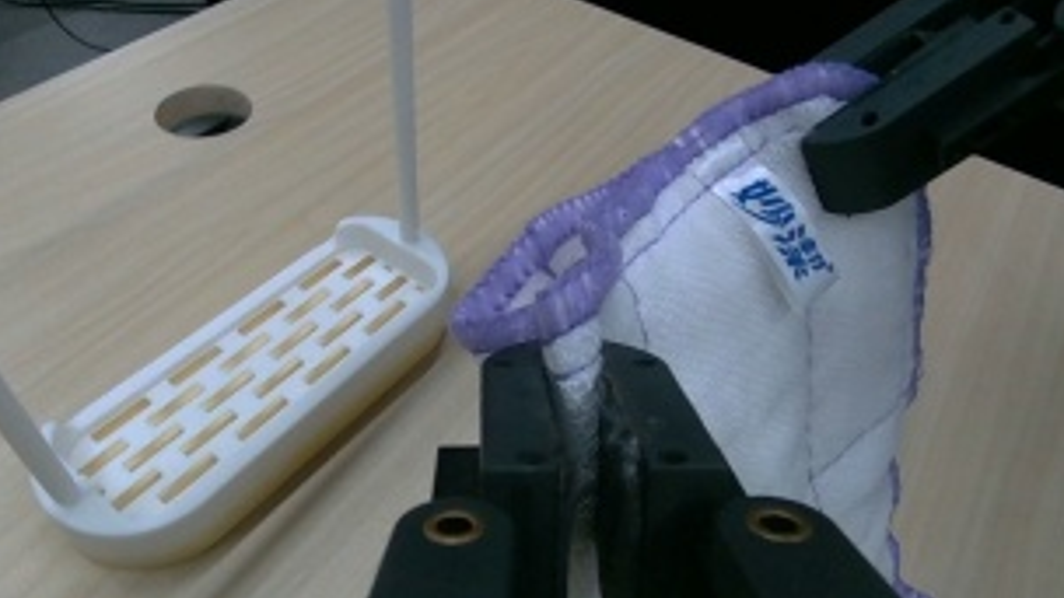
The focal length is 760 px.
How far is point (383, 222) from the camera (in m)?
0.32
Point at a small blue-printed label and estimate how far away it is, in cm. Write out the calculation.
Pixel: (747, 187)
Edges: (737, 168), (821, 289)
Span in the image = √((821 − 737)² + (289 − 168)²) = 147 px
Physical span ≈ 2.5 cm
Depth = focal length × physical span ÷ span in the image = 760 × 2.5 ÷ 147 = 12.9 cm
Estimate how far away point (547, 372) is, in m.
0.10
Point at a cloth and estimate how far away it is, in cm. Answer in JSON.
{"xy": [694, 264], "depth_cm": 11.8}
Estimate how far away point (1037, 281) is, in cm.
36.6
